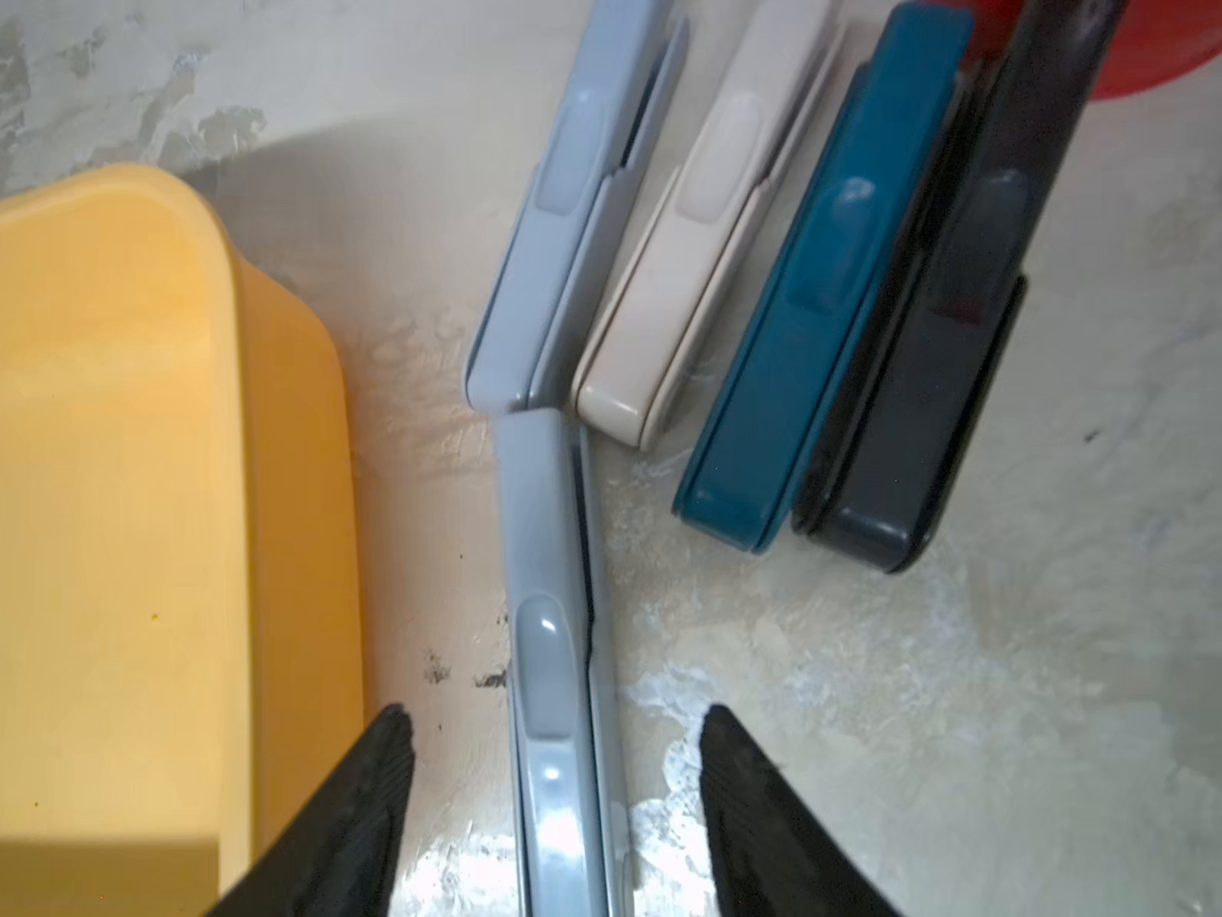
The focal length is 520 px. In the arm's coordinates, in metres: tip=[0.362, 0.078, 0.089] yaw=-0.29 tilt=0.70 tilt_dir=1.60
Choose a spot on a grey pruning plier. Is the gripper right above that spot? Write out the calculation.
Grey pruning plier: at (557, 636)
Spot straight below the gripper: (601, 691)
Offset right in the image ≈ -0.010 m
Offset up in the image ≈ 0.014 m
Image right, in the arm's axes = (cos(yaw), sin(yaw)) = (cos(-0.29), sin(-0.29)) = (0.958, -0.286)
Image up, in the arm's axes = (-sin(yaw), cos(yaw)) = (0.286, 0.958)
Move = offset right × image right + offset up × image up = -0.010 × (0.958, -0.286) + 0.014 × (0.286, 0.958) = (-0.006, 0.016) m
Goal = tip + move = (0.362, 0.078) + (-0.006, 0.016) = (0.356, 0.094) m
Length of the move = √((-0.006)² + 0.016²) = 0.017 m
Lined up (within 0.02 m)? 0.017 < 0.02, so yes
